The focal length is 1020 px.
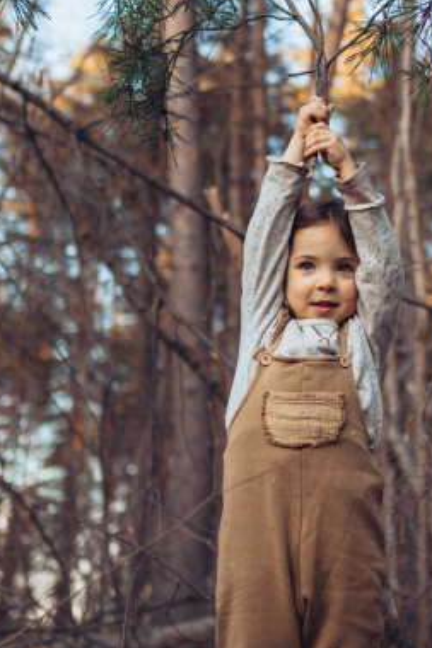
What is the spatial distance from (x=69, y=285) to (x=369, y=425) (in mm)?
3562

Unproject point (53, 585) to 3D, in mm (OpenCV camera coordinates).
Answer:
(-720, 1172, 4554)

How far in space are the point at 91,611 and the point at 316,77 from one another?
331 centimetres

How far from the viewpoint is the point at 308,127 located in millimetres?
2572

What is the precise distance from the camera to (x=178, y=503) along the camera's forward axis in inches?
258

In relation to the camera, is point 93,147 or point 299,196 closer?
point 299,196

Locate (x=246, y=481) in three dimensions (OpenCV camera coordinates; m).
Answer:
(0.07, 0.37, 2.37)

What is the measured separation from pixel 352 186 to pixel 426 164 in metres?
9.12

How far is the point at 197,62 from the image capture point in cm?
472

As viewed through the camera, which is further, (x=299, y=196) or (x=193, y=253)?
(x=193, y=253)

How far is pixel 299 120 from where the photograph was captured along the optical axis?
2609 millimetres

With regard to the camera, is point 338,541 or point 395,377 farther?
point 395,377

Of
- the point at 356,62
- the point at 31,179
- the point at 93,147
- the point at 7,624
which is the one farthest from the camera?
the point at 31,179

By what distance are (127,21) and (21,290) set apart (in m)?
1.42

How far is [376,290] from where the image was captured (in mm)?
2534

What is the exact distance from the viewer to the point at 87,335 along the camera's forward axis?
4.29 m

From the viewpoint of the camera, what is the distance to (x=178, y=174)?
695 cm

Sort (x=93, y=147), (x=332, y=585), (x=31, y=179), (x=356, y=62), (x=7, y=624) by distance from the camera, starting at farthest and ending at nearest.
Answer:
(x=31, y=179) → (x=7, y=624) → (x=93, y=147) → (x=356, y=62) → (x=332, y=585)

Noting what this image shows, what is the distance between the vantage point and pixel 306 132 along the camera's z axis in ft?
8.41

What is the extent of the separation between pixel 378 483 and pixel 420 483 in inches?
87.0

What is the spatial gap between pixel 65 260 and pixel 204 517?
2062 mm

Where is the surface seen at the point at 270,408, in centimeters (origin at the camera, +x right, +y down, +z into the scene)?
(13, 20, 242)

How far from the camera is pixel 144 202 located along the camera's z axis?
8401 millimetres
